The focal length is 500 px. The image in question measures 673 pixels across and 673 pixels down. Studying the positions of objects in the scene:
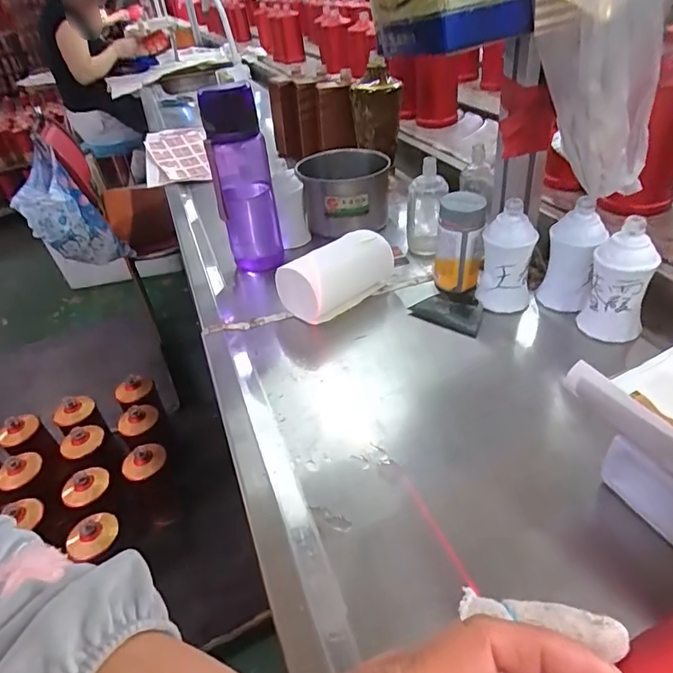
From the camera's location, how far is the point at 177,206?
100.5 centimetres

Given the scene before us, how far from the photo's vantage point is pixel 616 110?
422mm

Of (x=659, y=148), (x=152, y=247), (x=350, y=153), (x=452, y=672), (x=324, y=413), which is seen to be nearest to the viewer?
(x=452, y=672)

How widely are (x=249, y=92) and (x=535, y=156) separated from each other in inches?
12.97

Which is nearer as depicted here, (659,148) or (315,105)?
(659,148)

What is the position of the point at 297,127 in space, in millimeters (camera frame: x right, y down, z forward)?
(-84, -442, 1054)

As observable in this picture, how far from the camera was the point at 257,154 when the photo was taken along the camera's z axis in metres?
0.621

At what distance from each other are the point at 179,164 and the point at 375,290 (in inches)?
24.86

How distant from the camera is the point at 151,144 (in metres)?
1.082

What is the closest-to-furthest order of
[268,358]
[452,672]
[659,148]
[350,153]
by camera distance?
[452,672]
[268,358]
[659,148]
[350,153]

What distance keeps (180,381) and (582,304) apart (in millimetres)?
1366

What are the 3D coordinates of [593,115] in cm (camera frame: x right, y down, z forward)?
(21.9, -18.9, 42.4)

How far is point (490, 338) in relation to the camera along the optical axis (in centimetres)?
53.6

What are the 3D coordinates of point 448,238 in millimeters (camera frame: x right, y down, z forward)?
(127, -111, 564)

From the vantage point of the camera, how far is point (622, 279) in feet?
1.536

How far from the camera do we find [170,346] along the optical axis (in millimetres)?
1673

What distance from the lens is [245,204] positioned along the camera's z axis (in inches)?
24.96

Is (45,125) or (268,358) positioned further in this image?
(45,125)

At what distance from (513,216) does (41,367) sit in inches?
70.75

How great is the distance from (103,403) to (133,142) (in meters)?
1.295

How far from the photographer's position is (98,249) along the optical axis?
4.380 ft

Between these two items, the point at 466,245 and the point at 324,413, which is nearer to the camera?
the point at 324,413

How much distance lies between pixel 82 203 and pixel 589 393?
130.9cm
